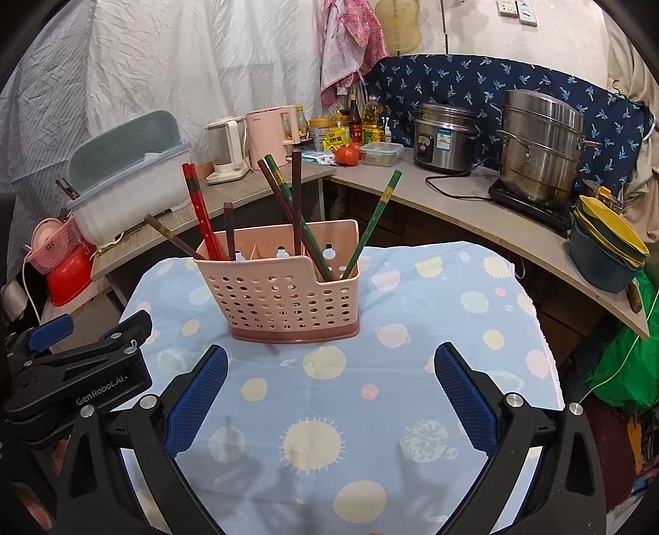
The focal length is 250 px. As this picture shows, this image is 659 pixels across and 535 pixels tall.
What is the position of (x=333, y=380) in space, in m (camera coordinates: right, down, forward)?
(0.002, 0.126, 0.293)

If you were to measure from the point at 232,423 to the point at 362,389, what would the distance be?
0.531 ft

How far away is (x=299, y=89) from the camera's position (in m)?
0.94

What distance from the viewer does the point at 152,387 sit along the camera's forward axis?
0.916 ft

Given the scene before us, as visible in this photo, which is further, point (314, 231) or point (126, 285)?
point (126, 285)

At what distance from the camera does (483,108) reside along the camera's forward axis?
0.76m

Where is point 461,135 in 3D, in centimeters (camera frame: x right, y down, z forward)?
(45.4, -49.5, 71.2)

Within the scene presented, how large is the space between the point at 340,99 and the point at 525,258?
115.7 cm

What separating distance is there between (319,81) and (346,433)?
1330 millimetres

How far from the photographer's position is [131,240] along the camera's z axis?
1.736 ft

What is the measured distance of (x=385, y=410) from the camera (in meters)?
0.26

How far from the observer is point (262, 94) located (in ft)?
2.84

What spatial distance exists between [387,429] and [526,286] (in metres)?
0.61

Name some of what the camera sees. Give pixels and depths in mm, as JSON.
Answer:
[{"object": "tablecloth", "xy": [433, 312], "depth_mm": 352}, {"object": "pink holder", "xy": [288, 288], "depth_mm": 279}]

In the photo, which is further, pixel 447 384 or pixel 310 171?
pixel 310 171

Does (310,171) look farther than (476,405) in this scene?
Yes

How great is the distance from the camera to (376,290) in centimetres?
40.1

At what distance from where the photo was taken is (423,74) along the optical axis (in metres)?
0.86
